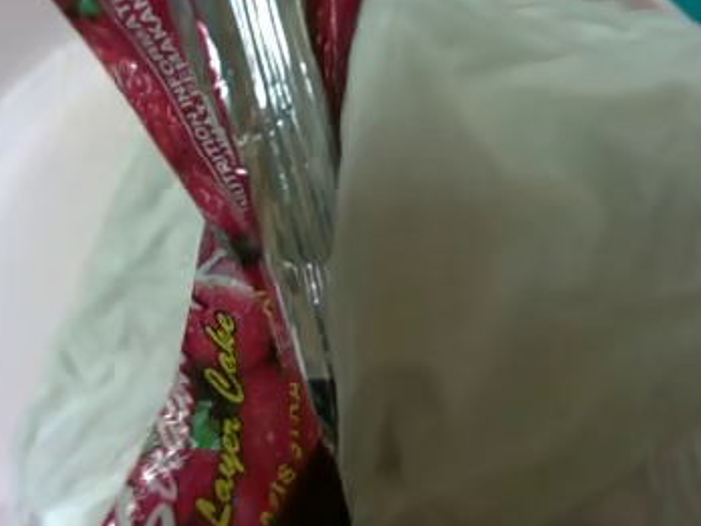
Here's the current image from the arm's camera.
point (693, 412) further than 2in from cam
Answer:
yes
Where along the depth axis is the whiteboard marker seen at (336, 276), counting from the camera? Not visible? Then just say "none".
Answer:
none
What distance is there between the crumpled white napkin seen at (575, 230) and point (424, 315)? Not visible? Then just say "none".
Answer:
approx. 1.1in
